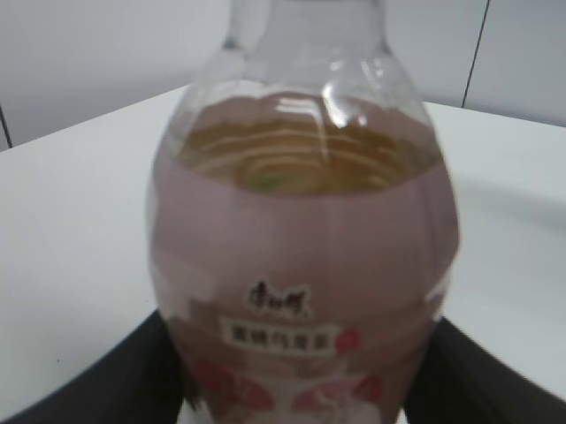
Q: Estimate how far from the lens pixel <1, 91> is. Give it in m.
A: 0.404 m
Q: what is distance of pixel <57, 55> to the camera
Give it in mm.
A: 438 mm
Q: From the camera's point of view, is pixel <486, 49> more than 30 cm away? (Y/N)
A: Y
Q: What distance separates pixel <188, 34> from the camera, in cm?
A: 55.8 cm
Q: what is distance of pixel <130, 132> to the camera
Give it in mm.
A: 367 mm
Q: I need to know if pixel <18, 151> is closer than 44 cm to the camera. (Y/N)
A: Y
